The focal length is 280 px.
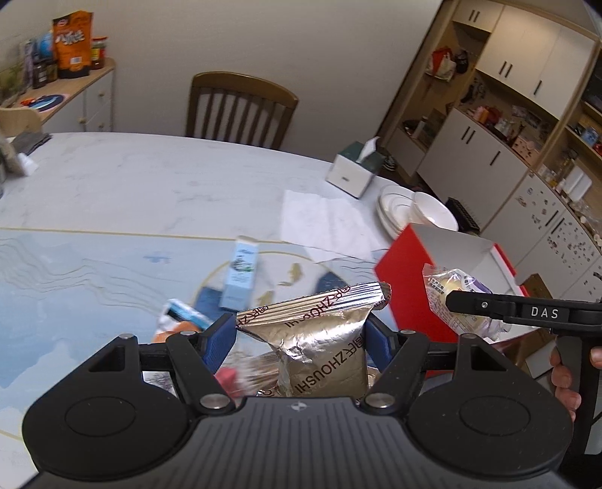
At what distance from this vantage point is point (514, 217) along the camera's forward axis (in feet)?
5.189

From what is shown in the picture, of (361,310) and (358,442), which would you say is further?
(361,310)

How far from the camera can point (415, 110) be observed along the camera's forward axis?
263.7 cm

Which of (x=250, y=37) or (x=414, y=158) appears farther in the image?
(x=414, y=158)

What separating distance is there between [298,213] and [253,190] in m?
0.093

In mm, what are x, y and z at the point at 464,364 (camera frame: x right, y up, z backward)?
(51, -35, -70)

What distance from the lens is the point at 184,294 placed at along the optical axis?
31.7 cm

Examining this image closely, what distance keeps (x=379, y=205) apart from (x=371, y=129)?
38.15 inches

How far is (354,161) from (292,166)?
0.451 ft

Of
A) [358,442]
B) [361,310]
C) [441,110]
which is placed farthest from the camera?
[441,110]

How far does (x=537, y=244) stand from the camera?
1.404 metres

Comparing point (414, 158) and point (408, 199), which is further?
point (414, 158)

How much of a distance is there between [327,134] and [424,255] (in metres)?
1.106

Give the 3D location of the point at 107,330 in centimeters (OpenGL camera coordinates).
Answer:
(-20.9, -8.7, -24.9)

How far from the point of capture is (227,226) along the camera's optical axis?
417 millimetres

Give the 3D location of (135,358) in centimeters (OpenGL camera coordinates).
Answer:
(-5.2, -3.5, -7.5)

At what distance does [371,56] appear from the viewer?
100.8cm

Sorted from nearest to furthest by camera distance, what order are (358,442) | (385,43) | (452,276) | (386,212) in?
(358,442), (452,276), (386,212), (385,43)

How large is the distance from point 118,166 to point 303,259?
1.239ft

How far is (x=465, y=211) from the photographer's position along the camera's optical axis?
195.7 cm

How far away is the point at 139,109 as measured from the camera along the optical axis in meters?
0.964

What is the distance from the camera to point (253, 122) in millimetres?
1125

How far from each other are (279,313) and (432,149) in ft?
8.987
